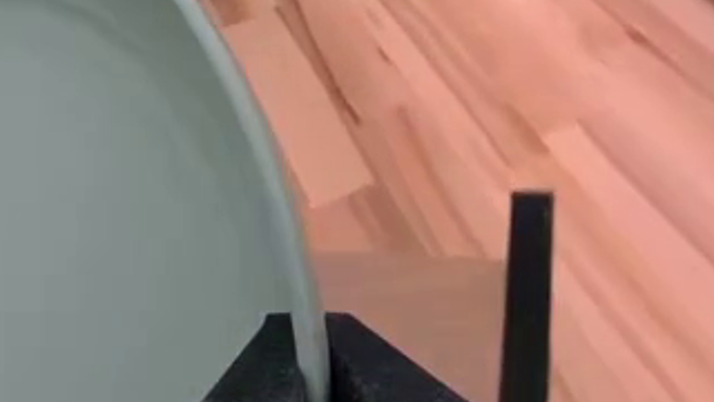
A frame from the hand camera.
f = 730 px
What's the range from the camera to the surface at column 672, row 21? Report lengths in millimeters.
490 mm
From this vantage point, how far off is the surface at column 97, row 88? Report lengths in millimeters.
134 mm
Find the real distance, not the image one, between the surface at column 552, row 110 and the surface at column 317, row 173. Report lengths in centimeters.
14.7 cm
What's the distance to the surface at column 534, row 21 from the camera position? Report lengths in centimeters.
51.3 cm
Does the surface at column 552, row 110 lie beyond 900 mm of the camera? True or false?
False
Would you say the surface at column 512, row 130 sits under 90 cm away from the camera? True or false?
True
